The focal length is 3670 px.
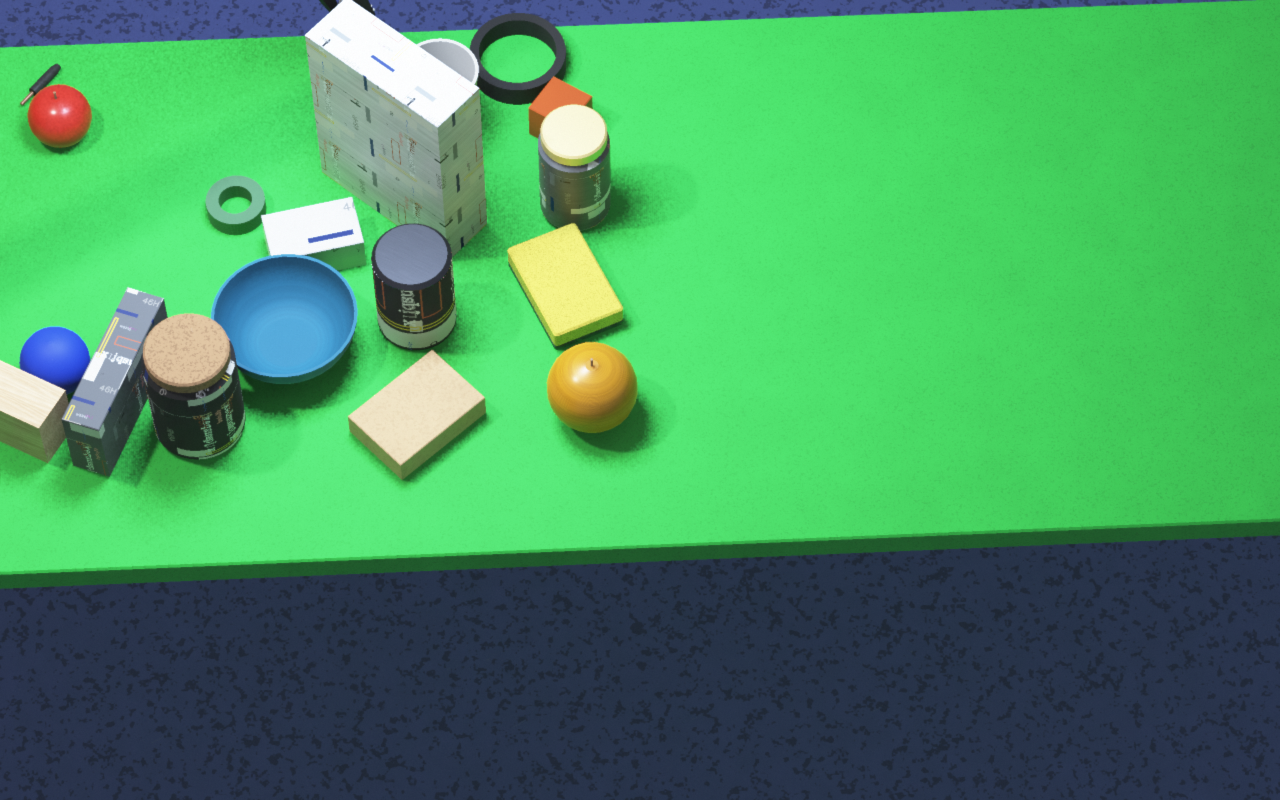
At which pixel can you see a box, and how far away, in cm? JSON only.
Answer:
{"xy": [397, 125], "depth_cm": 334.6}

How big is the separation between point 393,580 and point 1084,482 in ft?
3.268

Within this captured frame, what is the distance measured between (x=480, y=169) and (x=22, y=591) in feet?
3.084

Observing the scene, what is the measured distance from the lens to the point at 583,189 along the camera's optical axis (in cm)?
343.3

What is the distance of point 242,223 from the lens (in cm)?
347.9

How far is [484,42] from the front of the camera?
359.8cm

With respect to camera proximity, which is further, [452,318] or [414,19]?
[414,19]

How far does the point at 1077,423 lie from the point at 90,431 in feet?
2.961

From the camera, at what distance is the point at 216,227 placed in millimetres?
3494

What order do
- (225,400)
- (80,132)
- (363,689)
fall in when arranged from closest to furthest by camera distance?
(225,400) < (80,132) < (363,689)

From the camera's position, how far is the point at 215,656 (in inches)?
158.27

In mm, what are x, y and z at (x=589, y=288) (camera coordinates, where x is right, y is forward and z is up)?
(-47, 3431, 104)

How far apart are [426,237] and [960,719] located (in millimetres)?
963

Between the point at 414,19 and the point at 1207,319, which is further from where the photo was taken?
the point at 414,19

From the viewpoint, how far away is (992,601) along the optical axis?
405.8 cm

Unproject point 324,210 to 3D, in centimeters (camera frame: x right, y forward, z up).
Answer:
(-29.8, 346.2, 17.9)

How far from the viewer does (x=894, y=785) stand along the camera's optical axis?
3940mm

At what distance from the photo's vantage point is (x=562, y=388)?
3.329 metres
